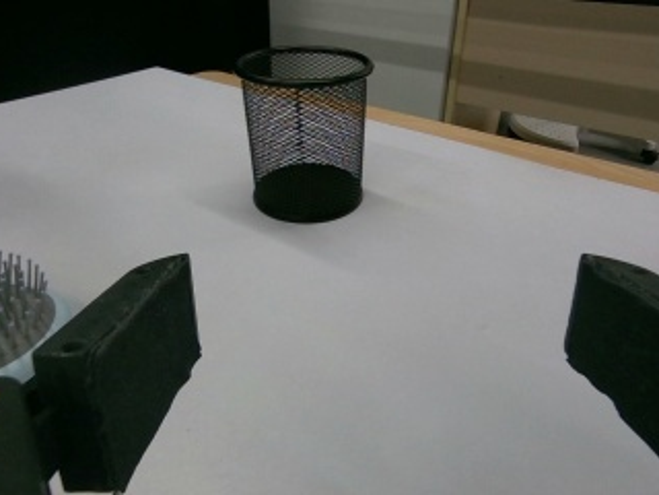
### Work out how far the point at (590, 145) is from the camera's viewpoint. Roughly is fine.
About 72 inches.

### Work out how far the point at (633, 411) is from the camera's viewpoint. Roughly is fine.
About 3 inches.

### Work out how far the point at (653, 120) is from the camera's viewpoint. Roughly is fine.
About 46 inches.

### Work out how far the point at (499, 248) is from the camera's viewpoint. Roughly is fine.
About 11 inches.

### Work out how far the point at (338, 124) is from the camera's viewpoint. Roughly is fine.
About 11 inches.

### Work out how far the point at (587, 314) is from the camera's viewpoint. Roughly is fine.
About 3 inches.

